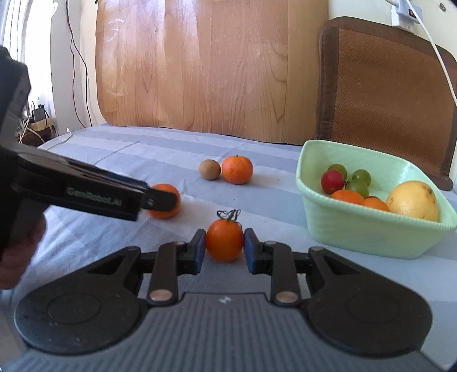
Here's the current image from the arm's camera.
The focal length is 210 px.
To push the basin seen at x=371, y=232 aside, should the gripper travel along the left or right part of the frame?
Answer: Right
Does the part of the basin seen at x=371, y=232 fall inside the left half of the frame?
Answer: No
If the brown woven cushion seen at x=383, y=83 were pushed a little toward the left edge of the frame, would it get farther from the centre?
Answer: No
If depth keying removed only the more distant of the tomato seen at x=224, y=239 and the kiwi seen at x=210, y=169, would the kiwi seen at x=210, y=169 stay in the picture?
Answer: No
